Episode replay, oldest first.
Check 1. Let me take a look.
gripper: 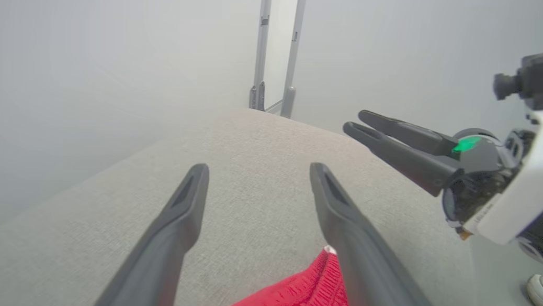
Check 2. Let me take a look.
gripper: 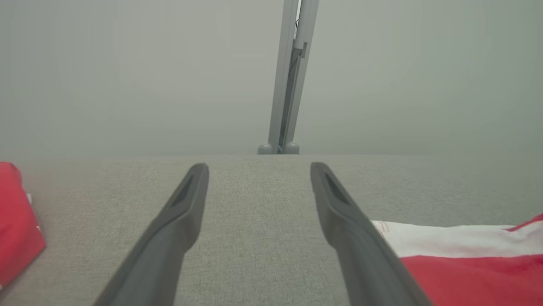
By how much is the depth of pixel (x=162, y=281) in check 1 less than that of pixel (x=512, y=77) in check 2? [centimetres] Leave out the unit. 65.9
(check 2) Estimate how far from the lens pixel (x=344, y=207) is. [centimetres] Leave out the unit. 8.5
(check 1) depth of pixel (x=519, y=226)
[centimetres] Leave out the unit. 14.5
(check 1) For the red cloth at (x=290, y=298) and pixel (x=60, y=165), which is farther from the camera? pixel (x=60, y=165)
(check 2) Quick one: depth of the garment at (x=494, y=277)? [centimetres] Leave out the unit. 21.8
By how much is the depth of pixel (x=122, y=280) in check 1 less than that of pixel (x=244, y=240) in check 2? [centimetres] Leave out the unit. 18.7
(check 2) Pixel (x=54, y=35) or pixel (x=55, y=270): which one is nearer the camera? pixel (x=55, y=270)
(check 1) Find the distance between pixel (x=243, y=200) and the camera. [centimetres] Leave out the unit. 33.3
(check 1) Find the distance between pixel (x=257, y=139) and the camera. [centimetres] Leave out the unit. 47.9
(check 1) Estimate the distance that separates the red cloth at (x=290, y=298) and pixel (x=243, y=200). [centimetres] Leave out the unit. 14.8
